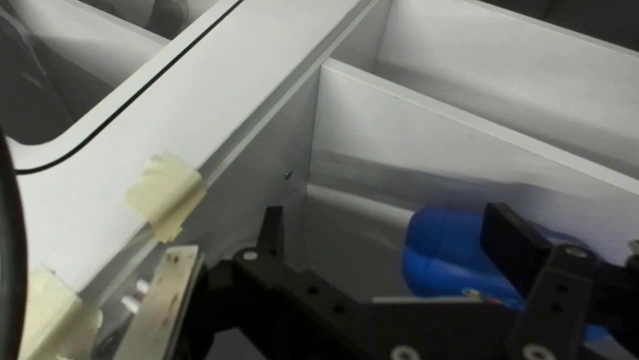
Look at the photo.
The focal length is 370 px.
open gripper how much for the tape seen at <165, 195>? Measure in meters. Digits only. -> 0.022
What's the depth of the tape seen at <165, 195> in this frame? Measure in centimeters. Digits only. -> 12.8
